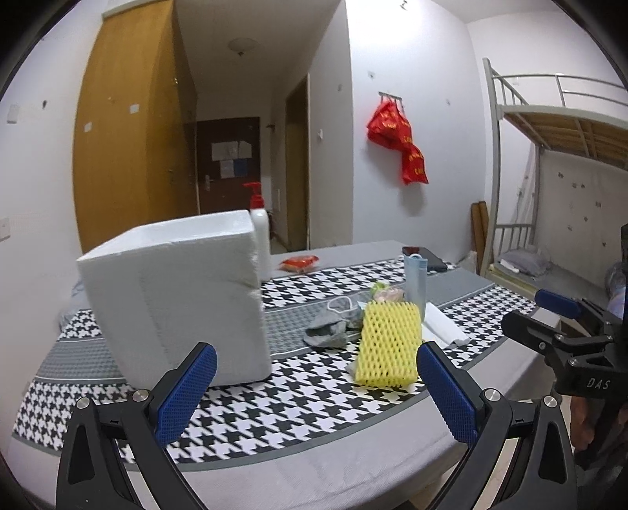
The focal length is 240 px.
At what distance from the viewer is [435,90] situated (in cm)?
138.9

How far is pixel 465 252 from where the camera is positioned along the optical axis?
211.7 cm

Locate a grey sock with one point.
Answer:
[327,332]

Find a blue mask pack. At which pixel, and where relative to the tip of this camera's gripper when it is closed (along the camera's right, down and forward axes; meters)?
(415,283), offset (0.132, -0.022, 0.171)

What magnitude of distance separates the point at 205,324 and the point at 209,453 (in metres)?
0.121

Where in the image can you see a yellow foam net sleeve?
(389,344)

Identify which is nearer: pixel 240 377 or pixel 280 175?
pixel 240 377

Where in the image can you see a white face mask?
(342, 304)

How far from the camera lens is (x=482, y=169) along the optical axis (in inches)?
73.35

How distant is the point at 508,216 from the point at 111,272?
2.664 meters

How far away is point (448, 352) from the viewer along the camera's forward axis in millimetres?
270

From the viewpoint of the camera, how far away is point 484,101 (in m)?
1.576

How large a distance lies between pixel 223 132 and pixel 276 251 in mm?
2173

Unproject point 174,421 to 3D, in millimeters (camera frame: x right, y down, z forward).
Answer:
(-50, 53, 63)

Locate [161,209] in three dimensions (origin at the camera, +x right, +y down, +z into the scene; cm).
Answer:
(-110.1, -45.2, 142.8)

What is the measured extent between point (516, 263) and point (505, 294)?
3.998 feet

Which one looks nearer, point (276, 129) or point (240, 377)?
point (240, 377)

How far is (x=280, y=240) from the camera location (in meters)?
3.589

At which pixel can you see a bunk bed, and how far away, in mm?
(495, 157), 1011 mm

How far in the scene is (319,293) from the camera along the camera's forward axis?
44.3 centimetres

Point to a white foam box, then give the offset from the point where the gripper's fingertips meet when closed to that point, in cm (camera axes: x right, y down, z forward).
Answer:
(177, 298), offset (-11.7, -1.3, 5.0)

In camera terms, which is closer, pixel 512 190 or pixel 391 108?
pixel 391 108

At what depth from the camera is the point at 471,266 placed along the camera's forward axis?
6.400 ft
